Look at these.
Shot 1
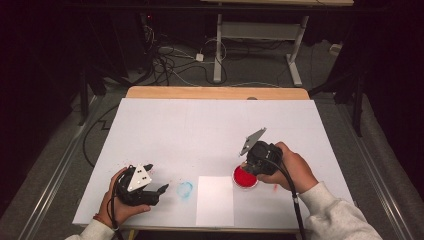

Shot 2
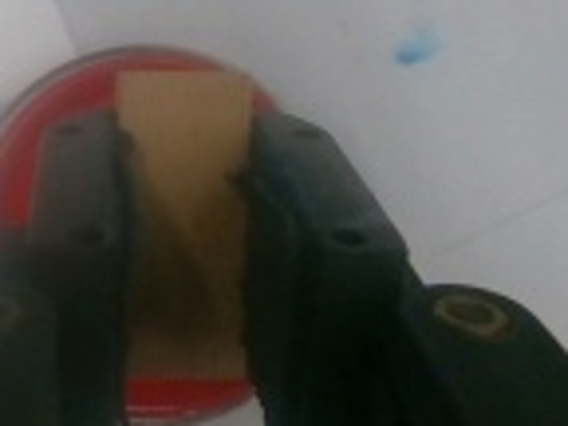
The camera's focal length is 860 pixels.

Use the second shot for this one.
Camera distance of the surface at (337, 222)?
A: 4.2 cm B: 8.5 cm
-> B
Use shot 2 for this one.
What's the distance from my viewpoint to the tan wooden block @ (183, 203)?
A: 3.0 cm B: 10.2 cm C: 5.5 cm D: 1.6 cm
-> B
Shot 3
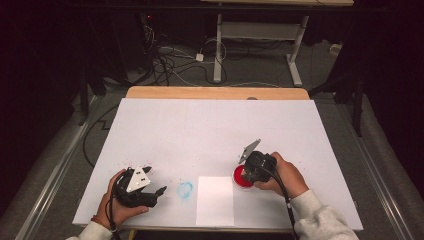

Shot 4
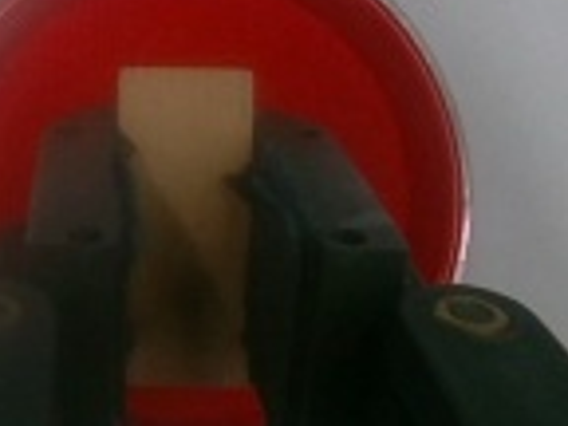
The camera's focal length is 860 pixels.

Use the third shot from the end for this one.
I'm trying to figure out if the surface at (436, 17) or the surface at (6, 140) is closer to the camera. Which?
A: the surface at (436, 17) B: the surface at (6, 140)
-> B
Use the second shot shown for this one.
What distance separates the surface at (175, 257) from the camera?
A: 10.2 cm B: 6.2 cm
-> A
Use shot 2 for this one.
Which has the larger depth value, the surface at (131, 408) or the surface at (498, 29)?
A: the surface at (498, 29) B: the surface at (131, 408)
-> A
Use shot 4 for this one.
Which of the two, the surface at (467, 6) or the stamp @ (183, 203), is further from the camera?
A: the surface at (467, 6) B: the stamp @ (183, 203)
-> A
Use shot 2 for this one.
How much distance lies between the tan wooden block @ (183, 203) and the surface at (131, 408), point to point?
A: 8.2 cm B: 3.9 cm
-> A
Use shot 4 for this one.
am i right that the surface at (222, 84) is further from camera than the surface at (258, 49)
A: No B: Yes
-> A
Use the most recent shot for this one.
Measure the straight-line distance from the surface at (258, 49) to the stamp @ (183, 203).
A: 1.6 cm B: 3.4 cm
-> B
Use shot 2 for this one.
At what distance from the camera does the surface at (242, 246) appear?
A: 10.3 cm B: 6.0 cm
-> A
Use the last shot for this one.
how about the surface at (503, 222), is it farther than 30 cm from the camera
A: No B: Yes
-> A
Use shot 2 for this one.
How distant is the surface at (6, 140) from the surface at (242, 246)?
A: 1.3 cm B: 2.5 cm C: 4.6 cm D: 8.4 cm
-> D
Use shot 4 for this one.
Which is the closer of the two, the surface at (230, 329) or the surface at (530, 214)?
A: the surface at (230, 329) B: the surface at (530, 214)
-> A
